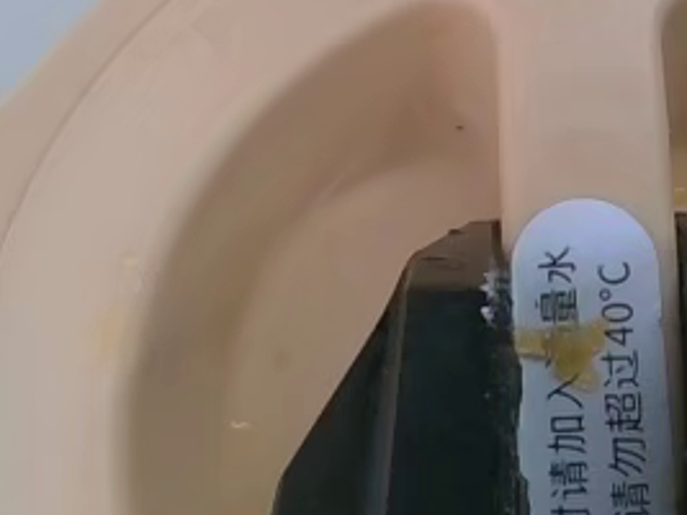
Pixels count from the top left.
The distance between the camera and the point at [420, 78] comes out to 0.113 meters.
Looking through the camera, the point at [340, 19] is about 0.107 meters away.
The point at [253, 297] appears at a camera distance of 0.119 meters.
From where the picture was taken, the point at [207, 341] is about 0.114 meters away.
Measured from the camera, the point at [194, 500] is 0.109 meters away.
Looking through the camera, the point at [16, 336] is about 0.107 meters away.
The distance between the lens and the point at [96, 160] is 0.111 meters.
